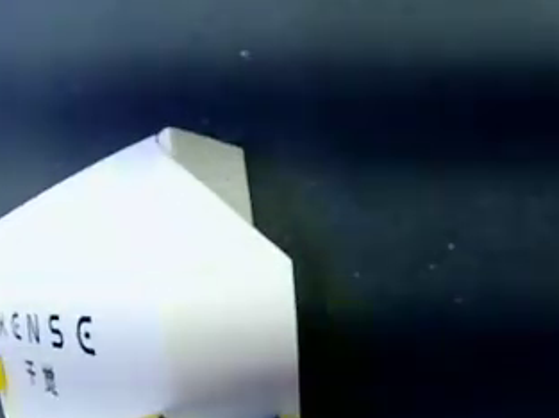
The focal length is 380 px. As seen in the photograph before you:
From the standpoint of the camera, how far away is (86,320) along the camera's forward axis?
0.367 feet

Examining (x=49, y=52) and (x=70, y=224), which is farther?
(x=49, y=52)

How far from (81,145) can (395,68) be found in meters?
0.177

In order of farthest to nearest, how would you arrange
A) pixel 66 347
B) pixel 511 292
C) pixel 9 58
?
1. pixel 9 58
2. pixel 66 347
3. pixel 511 292

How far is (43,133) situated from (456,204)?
25.5 cm

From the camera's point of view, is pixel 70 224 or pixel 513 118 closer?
pixel 513 118

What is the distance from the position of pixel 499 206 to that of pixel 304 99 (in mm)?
75

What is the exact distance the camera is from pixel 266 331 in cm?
9.7

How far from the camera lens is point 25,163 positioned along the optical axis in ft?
0.788

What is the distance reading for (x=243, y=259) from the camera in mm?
98

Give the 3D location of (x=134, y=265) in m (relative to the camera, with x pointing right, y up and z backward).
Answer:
(-0.041, -0.016, -0.100)

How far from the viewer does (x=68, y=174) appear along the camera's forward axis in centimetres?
20.5

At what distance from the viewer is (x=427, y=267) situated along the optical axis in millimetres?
110

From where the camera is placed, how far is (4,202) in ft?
0.857

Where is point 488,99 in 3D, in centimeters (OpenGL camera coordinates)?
(6.7, 3.7, -10.2)

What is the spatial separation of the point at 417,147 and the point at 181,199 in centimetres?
7.4

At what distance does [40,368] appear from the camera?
144mm

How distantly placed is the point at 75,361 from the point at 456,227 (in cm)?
14.0

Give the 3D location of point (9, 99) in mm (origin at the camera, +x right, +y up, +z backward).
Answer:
(-238, 114, -269)

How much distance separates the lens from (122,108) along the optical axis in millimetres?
181

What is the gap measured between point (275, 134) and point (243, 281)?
0.062 metres

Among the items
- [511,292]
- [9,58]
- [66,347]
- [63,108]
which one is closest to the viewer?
[511,292]

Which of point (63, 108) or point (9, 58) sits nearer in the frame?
point (63, 108)
